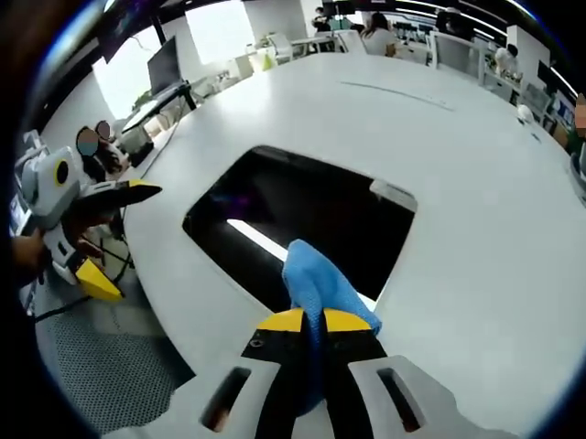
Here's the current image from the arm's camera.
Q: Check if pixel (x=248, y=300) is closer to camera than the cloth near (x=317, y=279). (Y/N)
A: N
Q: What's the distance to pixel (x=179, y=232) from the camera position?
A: 0.205 m
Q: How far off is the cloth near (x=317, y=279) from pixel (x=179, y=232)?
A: 0.185 m
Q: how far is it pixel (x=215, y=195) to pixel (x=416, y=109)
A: 0.377 m
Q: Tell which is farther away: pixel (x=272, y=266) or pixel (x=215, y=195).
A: pixel (x=215, y=195)
